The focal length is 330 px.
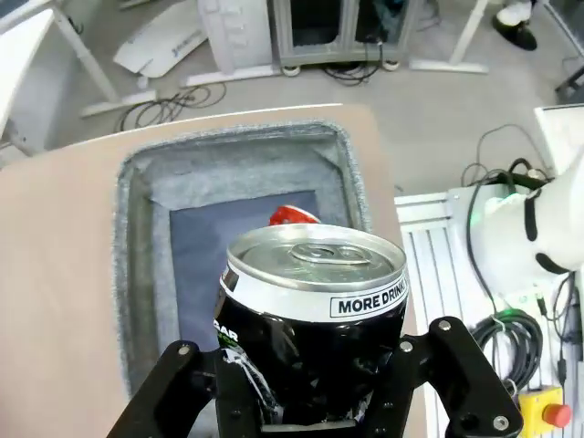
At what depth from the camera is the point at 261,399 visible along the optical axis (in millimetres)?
93

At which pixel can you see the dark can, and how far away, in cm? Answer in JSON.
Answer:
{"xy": [315, 319], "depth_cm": 8.7}

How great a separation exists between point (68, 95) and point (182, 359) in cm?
193.0

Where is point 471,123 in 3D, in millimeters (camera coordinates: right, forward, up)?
(883, 1422, 496)

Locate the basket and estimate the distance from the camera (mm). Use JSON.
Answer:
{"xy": [138, 275], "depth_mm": 287}

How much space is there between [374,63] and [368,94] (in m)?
0.209

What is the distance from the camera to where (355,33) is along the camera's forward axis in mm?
1270

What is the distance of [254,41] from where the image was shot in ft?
4.224

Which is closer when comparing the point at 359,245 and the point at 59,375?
the point at 359,245

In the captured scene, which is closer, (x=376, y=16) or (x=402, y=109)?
(x=376, y=16)

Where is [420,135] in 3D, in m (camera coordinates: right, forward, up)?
(0.573, 1.377, 0.398)

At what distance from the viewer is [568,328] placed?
425 mm

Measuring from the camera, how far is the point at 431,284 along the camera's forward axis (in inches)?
18.61

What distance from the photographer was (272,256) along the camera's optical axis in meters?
0.107

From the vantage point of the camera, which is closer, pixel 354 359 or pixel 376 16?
pixel 354 359

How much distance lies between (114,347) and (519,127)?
6.316 ft

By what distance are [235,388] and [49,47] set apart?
190.2 centimetres

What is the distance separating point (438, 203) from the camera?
0.510 metres

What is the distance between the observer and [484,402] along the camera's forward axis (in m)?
0.071
